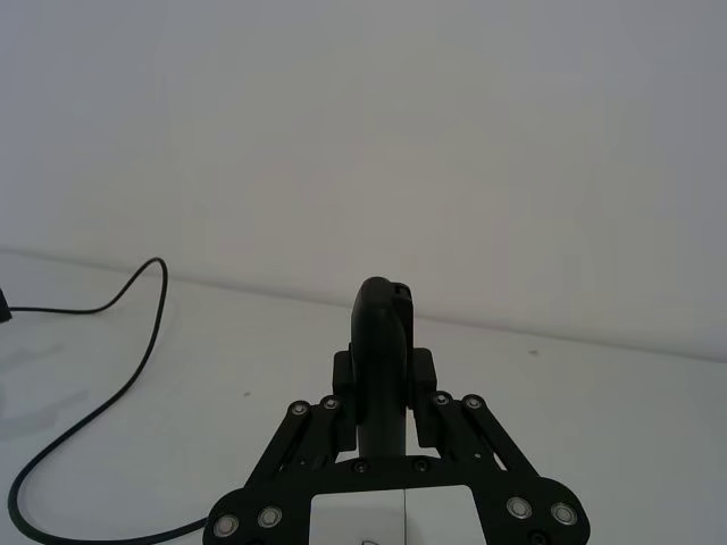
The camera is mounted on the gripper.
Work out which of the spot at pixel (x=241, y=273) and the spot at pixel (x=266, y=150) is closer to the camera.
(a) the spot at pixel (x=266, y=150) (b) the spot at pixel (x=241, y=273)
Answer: (a)
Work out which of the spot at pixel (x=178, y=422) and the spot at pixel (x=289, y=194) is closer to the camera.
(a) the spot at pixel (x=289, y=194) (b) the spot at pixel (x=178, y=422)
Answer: (b)
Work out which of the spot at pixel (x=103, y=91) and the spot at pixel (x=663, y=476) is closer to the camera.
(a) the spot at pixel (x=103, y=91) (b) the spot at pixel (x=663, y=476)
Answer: (b)
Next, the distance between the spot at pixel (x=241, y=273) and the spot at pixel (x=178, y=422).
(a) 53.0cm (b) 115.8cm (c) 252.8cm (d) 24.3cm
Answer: (d)
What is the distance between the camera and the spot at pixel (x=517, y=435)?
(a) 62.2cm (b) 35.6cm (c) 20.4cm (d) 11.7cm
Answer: (b)
